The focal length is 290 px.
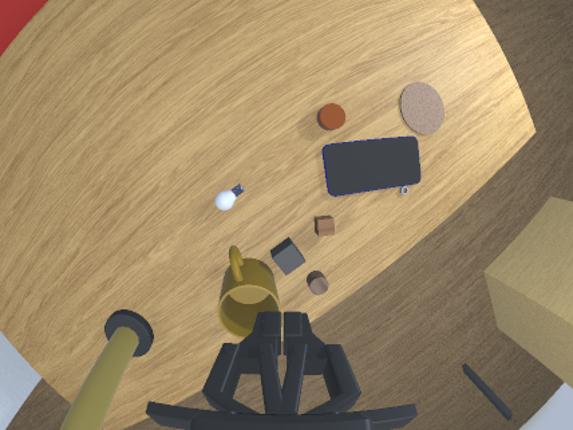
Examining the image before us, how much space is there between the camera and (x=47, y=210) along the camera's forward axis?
359 millimetres

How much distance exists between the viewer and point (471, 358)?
4.951 ft

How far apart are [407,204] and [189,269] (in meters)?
0.361

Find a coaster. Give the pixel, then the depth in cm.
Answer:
[422, 107], 40.4 cm

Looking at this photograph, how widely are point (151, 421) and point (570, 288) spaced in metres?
2.418

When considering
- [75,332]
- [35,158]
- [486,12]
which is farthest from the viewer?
[486,12]

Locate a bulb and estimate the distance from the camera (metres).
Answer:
(228, 197), 0.375 metres

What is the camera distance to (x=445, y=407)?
1.596 metres

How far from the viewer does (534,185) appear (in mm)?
1311

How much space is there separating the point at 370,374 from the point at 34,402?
7.880 feet

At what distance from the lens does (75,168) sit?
0.356 metres

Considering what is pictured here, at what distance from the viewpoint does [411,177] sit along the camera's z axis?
1.377 ft

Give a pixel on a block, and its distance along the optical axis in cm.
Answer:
(287, 256), 39.0 cm

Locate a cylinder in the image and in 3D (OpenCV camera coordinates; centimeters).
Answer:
(331, 117), at (6.1, -13.5, 37.4)

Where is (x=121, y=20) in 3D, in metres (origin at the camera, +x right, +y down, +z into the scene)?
(-0.254, -0.309, 0.321)

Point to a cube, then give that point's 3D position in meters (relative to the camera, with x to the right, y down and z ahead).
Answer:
(324, 225), at (0.054, 0.015, 0.400)

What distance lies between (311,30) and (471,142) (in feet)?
1.102

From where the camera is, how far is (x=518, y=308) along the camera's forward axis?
1126mm

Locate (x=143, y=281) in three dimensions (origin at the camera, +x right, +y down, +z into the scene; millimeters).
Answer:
(-227, 103, 404)

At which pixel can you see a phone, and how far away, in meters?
(371,165), 0.408 meters

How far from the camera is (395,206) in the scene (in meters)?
0.434

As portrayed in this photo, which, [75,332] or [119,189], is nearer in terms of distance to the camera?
[119,189]
